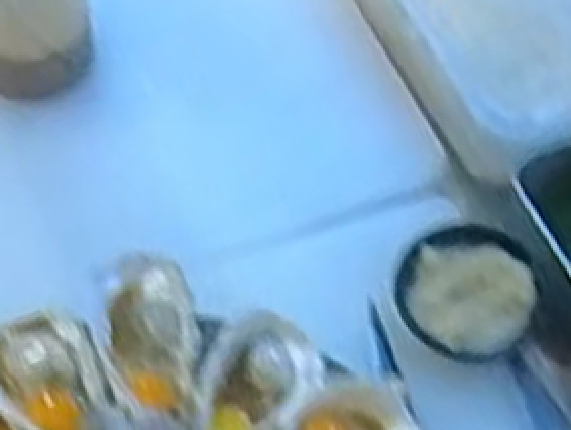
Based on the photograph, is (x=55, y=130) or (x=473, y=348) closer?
(x=473, y=348)

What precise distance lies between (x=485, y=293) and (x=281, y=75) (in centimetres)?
24.2

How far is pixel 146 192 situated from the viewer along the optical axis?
0.844 meters

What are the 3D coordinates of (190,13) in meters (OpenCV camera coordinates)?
(-0.062, -0.133, 0.856)

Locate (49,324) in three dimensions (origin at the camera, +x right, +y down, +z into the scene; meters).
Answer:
(-0.106, 0.049, 0.594)

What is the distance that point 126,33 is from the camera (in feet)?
2.781

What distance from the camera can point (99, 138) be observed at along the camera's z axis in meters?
0.839

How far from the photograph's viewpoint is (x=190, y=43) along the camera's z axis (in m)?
0.853

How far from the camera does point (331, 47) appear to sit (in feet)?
2.760

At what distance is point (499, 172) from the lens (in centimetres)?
69.0

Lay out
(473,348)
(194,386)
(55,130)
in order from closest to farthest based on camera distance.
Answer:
(194,386), (473,348), (55,130)

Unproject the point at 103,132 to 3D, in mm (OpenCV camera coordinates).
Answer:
(-116, -53, 840)

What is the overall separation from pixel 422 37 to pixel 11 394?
315mm

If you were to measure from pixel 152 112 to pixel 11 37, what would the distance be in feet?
0.499

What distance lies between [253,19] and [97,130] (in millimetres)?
124

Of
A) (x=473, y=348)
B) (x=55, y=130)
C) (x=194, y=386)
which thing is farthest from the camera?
(x=55, y=130)

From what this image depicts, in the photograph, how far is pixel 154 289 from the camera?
590 millimetres

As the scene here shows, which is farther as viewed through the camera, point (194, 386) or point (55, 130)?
point (55, 130)

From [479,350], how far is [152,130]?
28.7 centimetres

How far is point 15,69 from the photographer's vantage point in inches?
28.20

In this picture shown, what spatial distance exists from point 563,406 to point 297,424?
7.28 inches

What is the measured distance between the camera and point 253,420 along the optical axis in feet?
1.868
